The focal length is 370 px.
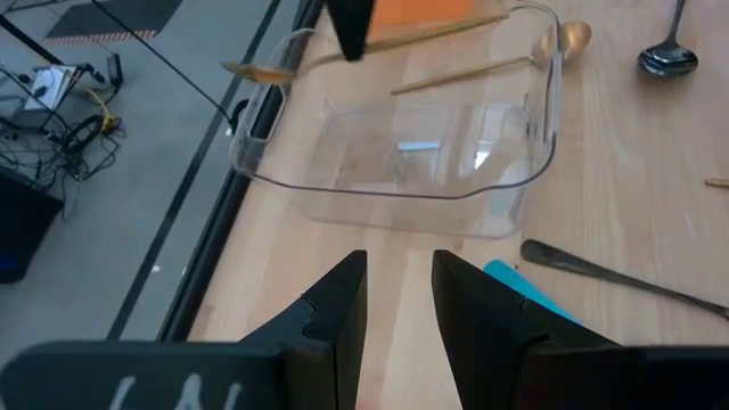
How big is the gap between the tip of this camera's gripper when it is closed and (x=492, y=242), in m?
0.229

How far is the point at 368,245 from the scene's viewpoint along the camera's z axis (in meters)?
0.353

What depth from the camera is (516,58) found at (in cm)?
39.6

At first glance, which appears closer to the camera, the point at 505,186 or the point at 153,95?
the point at 505,186

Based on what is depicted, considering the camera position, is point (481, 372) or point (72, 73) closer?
point (481, 372)

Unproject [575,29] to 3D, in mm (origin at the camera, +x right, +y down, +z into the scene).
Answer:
(204, -176, 357)

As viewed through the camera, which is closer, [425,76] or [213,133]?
[425,76]

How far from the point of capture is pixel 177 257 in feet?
5.015

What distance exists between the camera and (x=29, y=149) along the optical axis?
87.99 inches

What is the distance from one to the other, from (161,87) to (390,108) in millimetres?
2226

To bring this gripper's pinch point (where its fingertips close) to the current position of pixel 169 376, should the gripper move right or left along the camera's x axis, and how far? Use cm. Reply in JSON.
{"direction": "left", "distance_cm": 2.9}

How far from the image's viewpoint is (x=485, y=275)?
0.087 metres

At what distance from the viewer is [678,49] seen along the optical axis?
1.077 ft

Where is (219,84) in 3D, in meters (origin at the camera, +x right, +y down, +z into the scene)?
(-0.802, -0.671, 1.990)

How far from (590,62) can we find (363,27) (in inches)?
10.14

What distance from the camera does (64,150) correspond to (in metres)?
2.120

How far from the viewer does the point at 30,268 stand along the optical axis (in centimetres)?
179.6

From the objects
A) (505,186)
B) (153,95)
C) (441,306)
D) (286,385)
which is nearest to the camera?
(286,385)

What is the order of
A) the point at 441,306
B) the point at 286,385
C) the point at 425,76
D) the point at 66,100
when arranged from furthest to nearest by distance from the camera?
1. the point at 66,100
2. the point at 425,76
3. the point at 441,306
4. the point at 286,385

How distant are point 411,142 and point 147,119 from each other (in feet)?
7.070

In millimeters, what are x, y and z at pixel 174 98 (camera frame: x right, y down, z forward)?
(-1086, -621, 2068)

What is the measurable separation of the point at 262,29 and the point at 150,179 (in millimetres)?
1045

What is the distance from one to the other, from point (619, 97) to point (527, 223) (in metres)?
0.154

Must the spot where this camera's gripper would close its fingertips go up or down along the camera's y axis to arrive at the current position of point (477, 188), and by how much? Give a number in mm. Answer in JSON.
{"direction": "up", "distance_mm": 38}

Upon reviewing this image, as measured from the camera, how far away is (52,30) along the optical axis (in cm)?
299.4

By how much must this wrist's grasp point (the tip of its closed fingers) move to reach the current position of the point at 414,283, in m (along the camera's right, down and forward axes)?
(0.031, 0.046, 0.212)

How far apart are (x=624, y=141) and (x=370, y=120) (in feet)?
0.814
